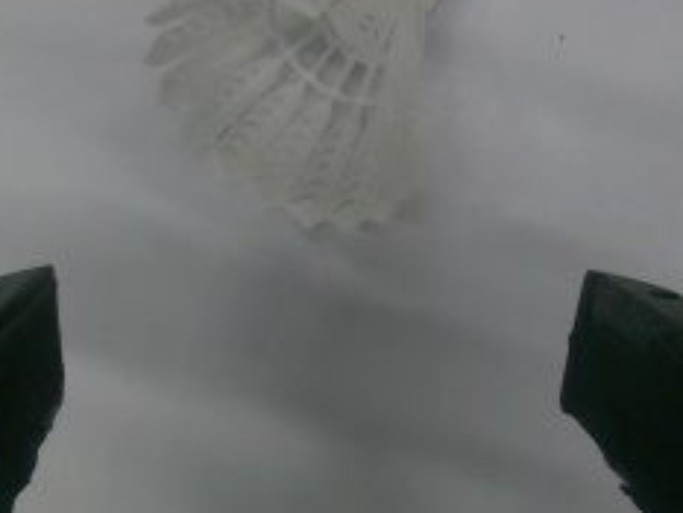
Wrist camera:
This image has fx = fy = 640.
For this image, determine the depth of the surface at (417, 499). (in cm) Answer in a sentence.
In camera coordinates, the surface at (417, 499) has a depth of 15.1 centimetres.
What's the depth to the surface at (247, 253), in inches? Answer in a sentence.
The z-distance from the camera to the surface at (247, 253) is 6.1 inches.
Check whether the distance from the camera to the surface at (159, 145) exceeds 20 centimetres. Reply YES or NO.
NO
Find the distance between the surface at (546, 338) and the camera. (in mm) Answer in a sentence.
Measured from the camera, the surface at (546, 338) is 161 millimetres away.
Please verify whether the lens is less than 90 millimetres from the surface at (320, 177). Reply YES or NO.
NO
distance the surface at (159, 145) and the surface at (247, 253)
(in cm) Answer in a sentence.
In the real scene, the surface at (159, 145) and the surface at (247, 253) are separated by 3.6 centimetres, point to point.
